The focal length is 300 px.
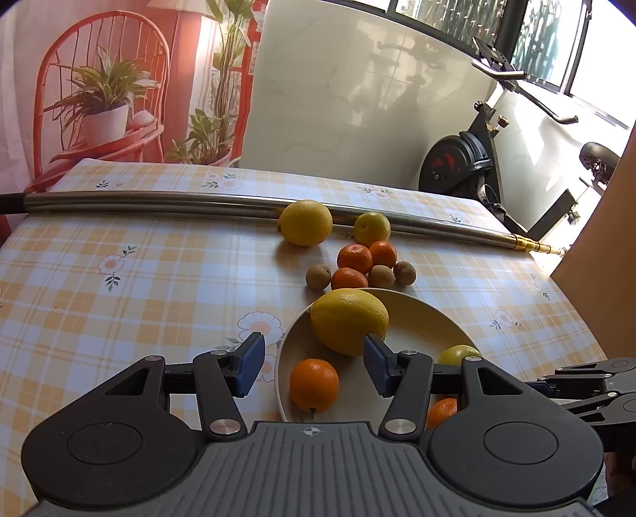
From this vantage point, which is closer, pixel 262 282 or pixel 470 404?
pixel 470 404

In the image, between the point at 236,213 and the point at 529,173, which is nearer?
the point at 236,213

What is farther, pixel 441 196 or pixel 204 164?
pixel 204 164

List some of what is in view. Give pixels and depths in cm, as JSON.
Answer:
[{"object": "tangerine", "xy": [314, 385], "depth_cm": 18.6}, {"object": "lemon", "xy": [349, 321], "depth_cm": 21.7}]

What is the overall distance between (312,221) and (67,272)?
0.281 metres

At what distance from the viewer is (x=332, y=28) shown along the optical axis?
3.326ft

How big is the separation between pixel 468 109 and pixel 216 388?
1844 mm

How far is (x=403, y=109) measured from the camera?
1.336 m

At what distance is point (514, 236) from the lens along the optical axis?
18.94 inches

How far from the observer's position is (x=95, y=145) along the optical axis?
1.680 ft

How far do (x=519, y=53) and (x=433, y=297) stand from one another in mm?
1835

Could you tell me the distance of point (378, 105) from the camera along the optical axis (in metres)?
1.307

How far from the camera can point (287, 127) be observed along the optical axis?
130.6cm

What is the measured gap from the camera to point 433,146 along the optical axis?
53.26 inches

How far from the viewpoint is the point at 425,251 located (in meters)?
0.408

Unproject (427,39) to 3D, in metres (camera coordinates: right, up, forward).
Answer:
(0.574, 1.158, 1.082)

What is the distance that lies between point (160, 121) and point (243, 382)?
0.859 metres

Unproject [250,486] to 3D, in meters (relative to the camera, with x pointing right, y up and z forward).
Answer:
(-0.011, -0.039, 0.043)
